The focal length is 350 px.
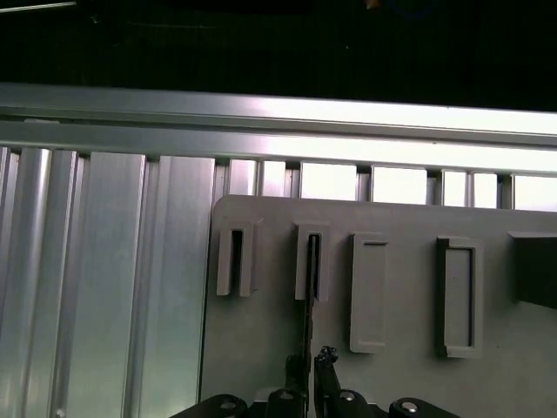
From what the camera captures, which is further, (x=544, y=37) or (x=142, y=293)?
(x=544, y=37)

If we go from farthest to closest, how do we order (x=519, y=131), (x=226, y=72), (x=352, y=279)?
(x=226, y=72) > (x=519, y=131) > (x=352, y=279)

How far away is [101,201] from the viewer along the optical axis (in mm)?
186

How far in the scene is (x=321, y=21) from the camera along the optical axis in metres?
0.99

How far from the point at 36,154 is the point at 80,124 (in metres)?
0.03

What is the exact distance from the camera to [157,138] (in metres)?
0.19

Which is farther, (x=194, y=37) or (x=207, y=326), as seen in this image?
(x=194, y=37)

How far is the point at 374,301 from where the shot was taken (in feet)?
0.56

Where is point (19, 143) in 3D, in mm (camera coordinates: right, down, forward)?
(-142, -39, 187)

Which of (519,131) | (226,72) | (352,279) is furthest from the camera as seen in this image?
(226,72)

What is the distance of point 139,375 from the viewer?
18.3cm

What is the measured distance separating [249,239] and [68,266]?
0.10 meters

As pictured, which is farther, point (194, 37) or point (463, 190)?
point (194, 37)

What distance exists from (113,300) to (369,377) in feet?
0.47

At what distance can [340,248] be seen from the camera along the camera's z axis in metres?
0.18

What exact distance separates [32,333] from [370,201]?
19.6 cm

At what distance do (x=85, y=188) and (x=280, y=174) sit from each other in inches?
4.22

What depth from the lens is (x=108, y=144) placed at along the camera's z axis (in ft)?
0.62

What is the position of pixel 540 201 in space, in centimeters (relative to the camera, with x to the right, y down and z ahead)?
(14.7, -0.7, 19.1)

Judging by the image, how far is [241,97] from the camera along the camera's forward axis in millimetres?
190

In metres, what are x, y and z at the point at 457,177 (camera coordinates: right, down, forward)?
(0.101, -0.020, 0.191)

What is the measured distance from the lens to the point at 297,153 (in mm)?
190

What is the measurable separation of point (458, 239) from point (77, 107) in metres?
0.21
